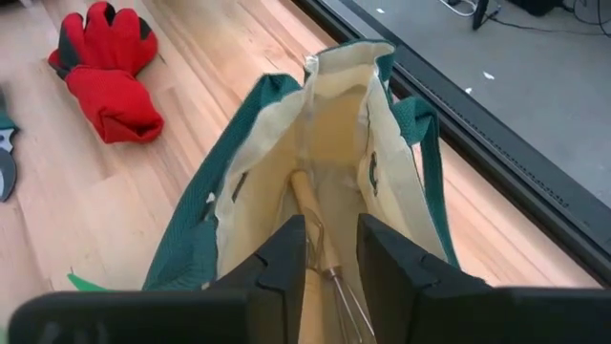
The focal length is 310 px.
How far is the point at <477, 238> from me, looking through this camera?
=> Maybe 0.28 meters.
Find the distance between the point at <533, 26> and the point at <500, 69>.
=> Somewhere around 0.48 meters.
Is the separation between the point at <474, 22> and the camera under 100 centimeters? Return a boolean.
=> False
